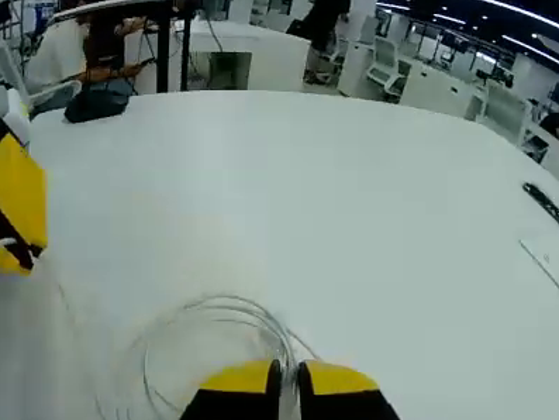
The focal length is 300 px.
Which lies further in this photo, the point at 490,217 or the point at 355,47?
the point at 355,47

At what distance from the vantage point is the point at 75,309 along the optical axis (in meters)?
0.140

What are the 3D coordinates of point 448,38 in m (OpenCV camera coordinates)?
(3.057, -3.255, 4.192)

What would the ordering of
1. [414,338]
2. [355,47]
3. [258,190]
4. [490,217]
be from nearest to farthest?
[414,338]
[258,190]
[490,217]
[355,47]

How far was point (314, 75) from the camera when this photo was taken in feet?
12.903

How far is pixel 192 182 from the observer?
256 millimetres

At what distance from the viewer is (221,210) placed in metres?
0.231

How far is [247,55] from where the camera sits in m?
1.805

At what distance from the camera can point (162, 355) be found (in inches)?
5.20

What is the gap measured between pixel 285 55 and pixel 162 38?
1.278m

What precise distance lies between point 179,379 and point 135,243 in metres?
0.104

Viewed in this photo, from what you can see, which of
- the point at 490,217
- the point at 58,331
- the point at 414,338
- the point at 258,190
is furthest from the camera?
the point at 490,217

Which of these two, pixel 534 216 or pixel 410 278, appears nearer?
pixel 410 278

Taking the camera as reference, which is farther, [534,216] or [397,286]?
[534,216]

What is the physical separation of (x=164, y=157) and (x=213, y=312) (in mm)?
188

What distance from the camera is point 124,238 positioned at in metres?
0.191

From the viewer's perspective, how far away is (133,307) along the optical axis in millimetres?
151

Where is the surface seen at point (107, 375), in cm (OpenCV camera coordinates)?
(-8.9, 8.2, 11.5)

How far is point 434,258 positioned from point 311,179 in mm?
138

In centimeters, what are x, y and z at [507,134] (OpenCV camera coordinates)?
(166.6, -60.0, 167.3)

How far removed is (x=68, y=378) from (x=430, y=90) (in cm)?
288.7

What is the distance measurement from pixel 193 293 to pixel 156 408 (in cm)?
7.2

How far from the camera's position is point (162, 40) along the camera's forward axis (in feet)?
2.312
